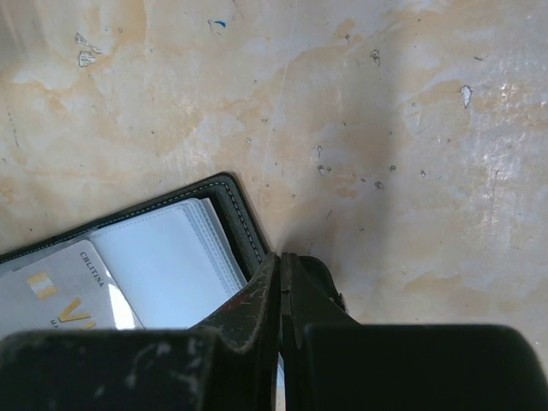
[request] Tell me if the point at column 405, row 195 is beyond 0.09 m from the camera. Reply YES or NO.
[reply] YES
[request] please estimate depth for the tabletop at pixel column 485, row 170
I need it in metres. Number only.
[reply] 0.117
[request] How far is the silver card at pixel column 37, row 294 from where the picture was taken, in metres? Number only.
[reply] 0.168
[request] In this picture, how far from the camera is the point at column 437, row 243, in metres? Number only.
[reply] 0.131
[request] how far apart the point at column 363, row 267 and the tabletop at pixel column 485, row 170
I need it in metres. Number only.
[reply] 0.056
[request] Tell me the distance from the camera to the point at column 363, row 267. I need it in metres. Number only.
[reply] 0.144
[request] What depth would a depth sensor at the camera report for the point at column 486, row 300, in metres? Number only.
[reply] 0.133
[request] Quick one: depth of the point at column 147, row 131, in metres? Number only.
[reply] 0.151
